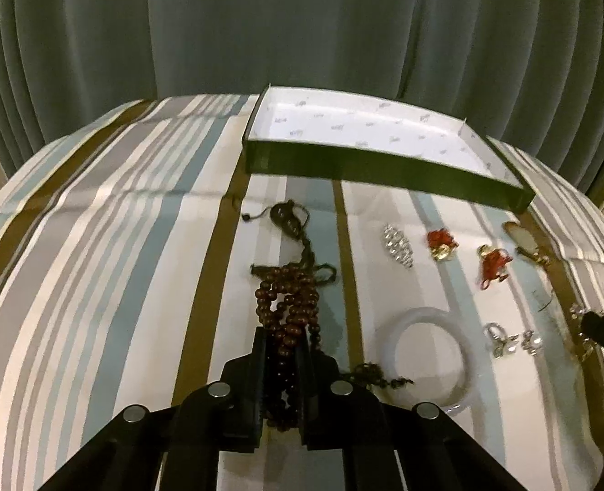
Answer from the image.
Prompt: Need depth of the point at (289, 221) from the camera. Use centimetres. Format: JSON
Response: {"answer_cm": 21.8}

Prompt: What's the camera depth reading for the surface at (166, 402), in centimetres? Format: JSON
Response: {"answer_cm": 12.2}

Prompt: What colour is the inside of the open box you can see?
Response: The inside of the box is white with small faint markings.

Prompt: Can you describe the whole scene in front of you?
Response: A striped cloth covers the surface in front of you, with a shallow open box at the back and a dark curtain behind it. My gripper is over a bundle of dark brown beads near the middle. To the right lie a pale bangle and several small pieces of jewellery, some of them with red parts.

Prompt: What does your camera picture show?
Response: It shows my black gripper over a string of brown beads on a striped cloth, with other jewellery and an open box nearby.

